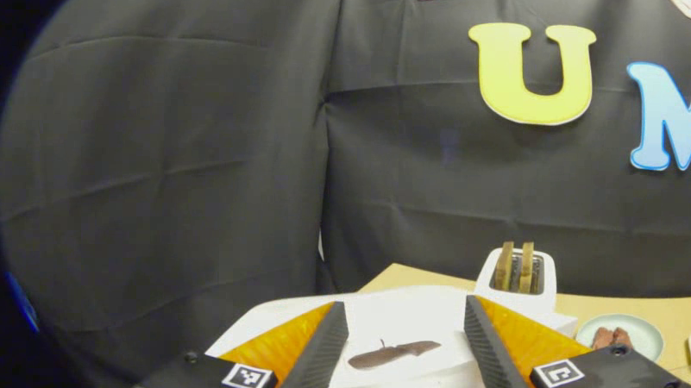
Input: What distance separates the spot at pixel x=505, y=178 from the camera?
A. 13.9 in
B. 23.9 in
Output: B. 23.9 in
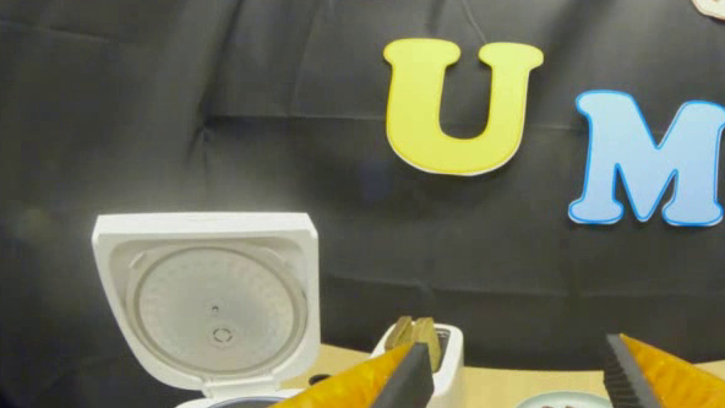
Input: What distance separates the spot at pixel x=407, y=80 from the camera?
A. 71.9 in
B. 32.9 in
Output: B. 32.9 in
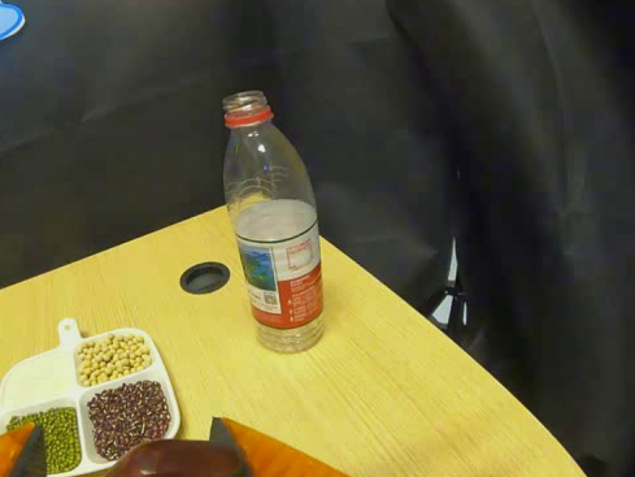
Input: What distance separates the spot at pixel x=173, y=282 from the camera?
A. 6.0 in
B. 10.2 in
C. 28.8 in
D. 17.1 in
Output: D. 17.1 in
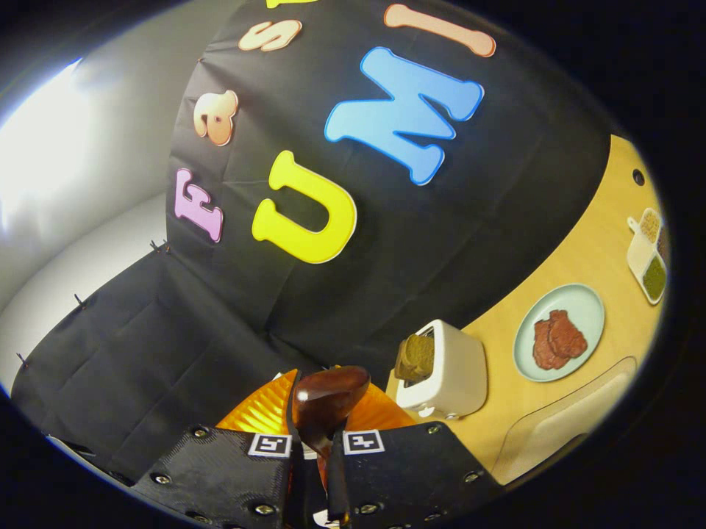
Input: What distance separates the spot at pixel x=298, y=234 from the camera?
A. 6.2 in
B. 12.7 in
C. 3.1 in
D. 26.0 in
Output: D. 26.0 in
